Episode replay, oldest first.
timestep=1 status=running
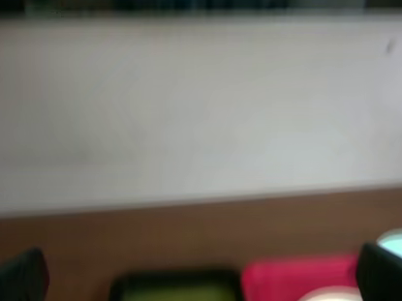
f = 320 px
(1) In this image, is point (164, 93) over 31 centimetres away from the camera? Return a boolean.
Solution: true
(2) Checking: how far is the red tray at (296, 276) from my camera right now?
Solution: about 49.6 centimetres
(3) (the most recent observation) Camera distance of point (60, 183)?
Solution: about 67.4 centimetres
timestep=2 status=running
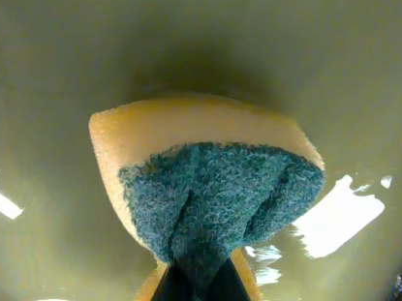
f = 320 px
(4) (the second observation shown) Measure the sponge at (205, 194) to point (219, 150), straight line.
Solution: about 1.1 centimetres
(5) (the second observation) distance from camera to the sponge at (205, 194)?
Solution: about 7.0 centimetres
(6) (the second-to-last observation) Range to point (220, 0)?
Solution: about 63.2 centimetres
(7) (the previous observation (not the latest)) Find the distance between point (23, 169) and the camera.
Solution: about 65.2 centimetres
